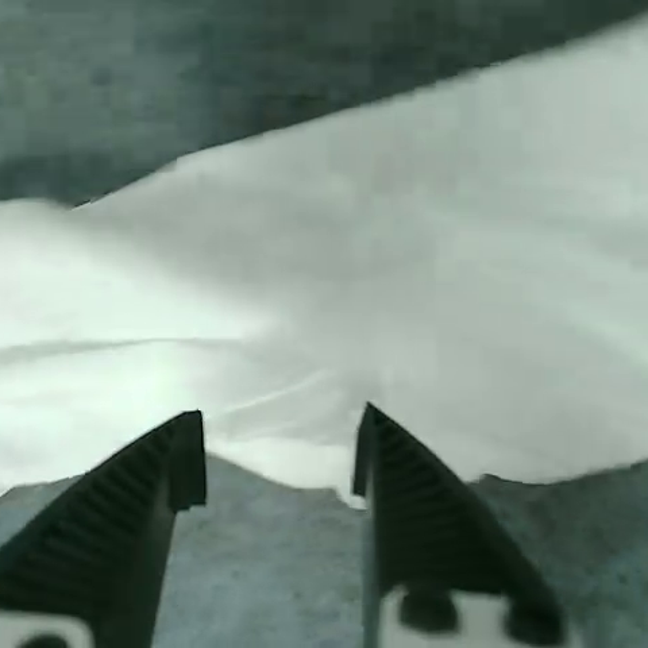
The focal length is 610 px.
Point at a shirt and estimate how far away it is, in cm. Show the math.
Position in the image: (350, 270)
Edge pixels: (230, 144), (326, 487)
Apparent size = sqrt((326 - 230)^2 + (487 - 144)^2) = 356 px
True size ≈ 12.3 cm
Distance from the camera = focal length * true size / apparent size = 610 * 12.3 / 356 = 21.1 cm
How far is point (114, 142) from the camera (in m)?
0.188
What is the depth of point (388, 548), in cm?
8.8
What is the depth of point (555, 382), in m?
0.205
